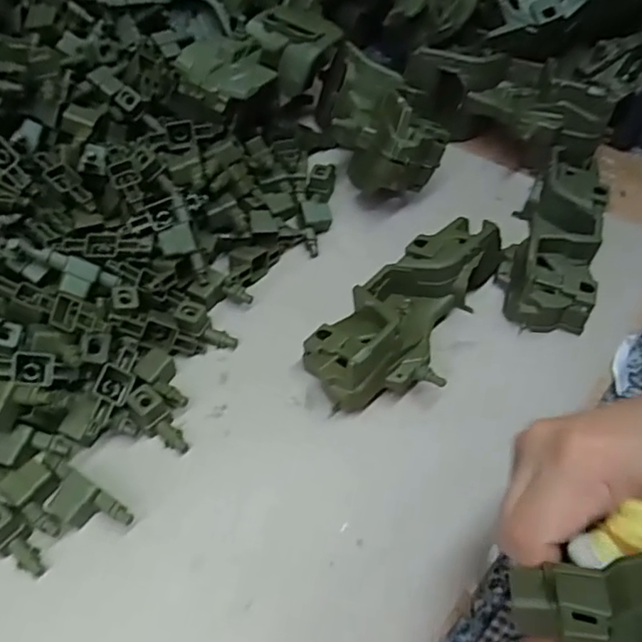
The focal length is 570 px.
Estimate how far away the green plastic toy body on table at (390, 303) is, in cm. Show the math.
Edge pixels: (312, 376), (498, 227)
True size ≈ 16.2 cm
Size in pixels = sqrt((498 - 312)^2 + (376 - 227)^2) = 238 px
Distance = focal length * true size / size in pixels = 570 * 16.2 / 238 = 38.8 cm
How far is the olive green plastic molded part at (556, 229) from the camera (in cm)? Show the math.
Edge pixels: (592, 156), (547, 331)
True size ≈ 13.9 cm
Size in pixels = sqrt((592 - 547)^2 + (331 - 156)^2) = 181 px
Distance = focal length * true size / size in pixels = 570 * 13.9 / 181 = 43.8 cm
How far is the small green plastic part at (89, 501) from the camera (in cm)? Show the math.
Edge pixels: (63, 476), (129, 524)
True size ≈ 4.5 cm
Size in pixels = sqrt((129 - 63)^2 + (524 - 476)^2) = 82 px
Distance = focal length * true size / size in pixels = 570 * 4.5 / 82 = 31.3 cm
